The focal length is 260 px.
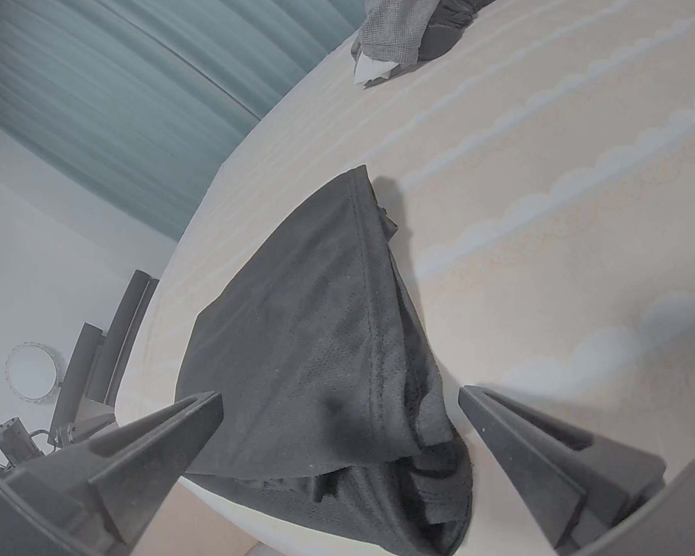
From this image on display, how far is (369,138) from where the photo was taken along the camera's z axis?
0.25m

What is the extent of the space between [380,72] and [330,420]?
38.6 cm

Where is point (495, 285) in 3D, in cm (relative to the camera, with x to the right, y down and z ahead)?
(6.8, 0.4, 11.0)

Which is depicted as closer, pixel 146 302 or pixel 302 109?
pixel 302 109

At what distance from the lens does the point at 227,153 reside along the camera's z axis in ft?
5.16

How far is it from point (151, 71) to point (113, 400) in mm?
2348

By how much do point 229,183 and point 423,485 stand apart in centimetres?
87.5

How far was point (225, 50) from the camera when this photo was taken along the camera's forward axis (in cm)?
103.7

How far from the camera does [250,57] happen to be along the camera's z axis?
1.09m

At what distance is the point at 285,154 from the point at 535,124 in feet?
1.36

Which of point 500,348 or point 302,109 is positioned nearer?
point 500,348

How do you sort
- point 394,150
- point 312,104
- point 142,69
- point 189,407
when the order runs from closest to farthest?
point 189,407 < point 394,150 < point 312,104 < point 142,69

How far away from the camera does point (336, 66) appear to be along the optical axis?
0.62m

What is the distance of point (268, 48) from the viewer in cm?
105.9

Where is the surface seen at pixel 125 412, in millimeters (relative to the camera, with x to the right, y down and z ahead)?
(-588, 371, 509)

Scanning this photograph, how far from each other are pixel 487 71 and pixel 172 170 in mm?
2156

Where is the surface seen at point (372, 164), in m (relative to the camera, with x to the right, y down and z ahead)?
(0.024, -0.103, 0.225)

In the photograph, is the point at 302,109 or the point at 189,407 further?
the point at 302,109

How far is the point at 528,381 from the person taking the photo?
84 mm

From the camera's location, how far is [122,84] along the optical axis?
104.6 centimetres

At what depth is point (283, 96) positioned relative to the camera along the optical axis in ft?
4.22

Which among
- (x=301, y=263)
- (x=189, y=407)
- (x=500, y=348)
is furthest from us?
(x=301, y=263)

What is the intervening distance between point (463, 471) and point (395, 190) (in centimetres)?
17.5
